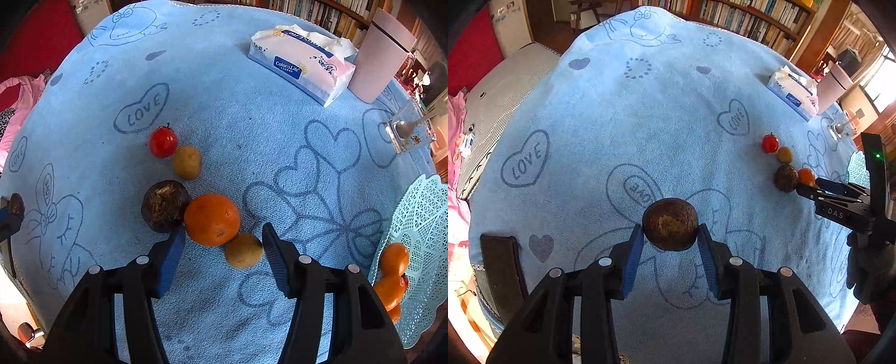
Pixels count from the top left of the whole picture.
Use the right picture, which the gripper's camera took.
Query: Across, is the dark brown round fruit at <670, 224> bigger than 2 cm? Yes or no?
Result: Yes.
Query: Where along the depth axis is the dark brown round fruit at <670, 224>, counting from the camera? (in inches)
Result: 4.4 in.
